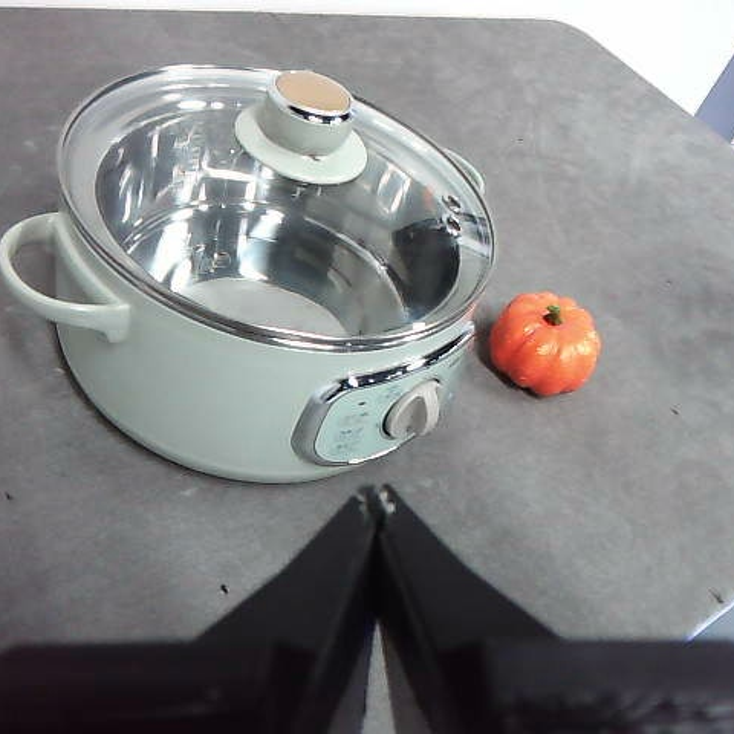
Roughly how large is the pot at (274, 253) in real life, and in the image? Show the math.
Physical size ≈ 23.6 cm
Edges: (59, 162), (456, 385)
Size in pixels = √((456 − 59)² + (385 − 162)²) = 455 px
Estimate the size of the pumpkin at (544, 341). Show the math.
Physical size ≈ 8.0 cm
Edges: (498, 318), (594, 366)
Size in pixels = √((594 − 498)² + (366 − 318)²) = 107 px
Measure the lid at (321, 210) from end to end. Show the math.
Physical size ≈ 24.3 cm
Edges: (64, 197), (488, 220)
Size in pixels = √((488 − 64)² + (220 − 197)²) = 425 px
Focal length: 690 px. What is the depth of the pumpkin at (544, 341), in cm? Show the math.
Depth = focal length × physical size / size in pixels = 690 × 8.0 / 107 = 51.6 cm
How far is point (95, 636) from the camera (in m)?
0.34
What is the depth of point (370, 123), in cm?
46.9
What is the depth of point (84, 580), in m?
0.35
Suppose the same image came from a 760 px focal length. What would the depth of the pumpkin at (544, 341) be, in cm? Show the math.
Depth = focal length × physical size / size in pixels = 760 × 8.0 / 107 = 56.8 cm
